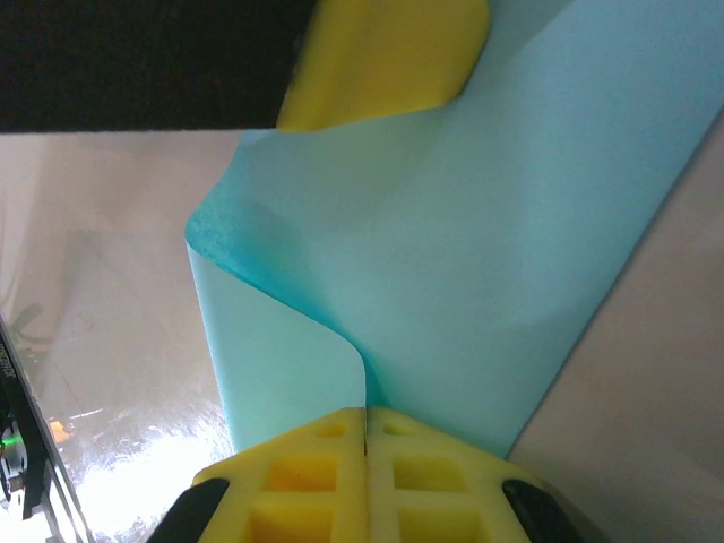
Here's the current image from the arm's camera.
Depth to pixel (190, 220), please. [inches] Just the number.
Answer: 5.7
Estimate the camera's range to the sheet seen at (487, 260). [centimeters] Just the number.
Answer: 7.7
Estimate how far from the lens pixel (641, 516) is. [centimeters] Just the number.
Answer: 6.3
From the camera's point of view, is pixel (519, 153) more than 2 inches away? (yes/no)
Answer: yes
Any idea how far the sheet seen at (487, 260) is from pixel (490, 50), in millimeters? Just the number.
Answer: 35
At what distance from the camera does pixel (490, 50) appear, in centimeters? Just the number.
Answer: 7.4
